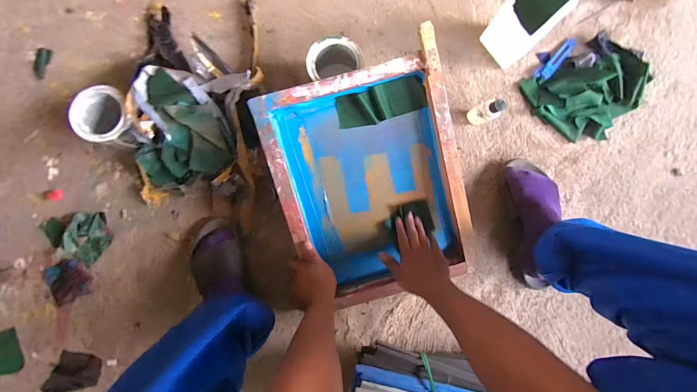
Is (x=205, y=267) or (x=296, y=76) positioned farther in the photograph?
(x=296, y=76)

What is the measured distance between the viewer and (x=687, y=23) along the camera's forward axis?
0.74 metres

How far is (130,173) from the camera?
0.72 metres

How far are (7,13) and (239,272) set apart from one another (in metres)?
0.80

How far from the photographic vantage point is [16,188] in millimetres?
725

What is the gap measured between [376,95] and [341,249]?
12.70 inches

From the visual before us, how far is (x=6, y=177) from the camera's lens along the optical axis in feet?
2.37

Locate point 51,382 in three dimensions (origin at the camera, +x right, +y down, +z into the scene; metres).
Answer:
(-0.635, 0.400, 0.688)

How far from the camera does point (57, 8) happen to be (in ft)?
2.43

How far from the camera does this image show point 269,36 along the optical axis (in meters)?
0.74

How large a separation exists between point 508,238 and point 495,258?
5.2 cm

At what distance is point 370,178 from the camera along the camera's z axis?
665 mm

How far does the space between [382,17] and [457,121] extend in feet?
0.98

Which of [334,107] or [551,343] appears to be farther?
[551,343]

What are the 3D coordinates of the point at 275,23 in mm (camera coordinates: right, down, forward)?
(-169, -397, 742)

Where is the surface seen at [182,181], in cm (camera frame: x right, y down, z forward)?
(-36.6, -3.2, 70.9)

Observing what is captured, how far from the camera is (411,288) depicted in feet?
1.90

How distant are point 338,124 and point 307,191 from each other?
5.94 inches

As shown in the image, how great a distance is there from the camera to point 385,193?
67.5 centimetres

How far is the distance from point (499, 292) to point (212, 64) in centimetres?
79.0
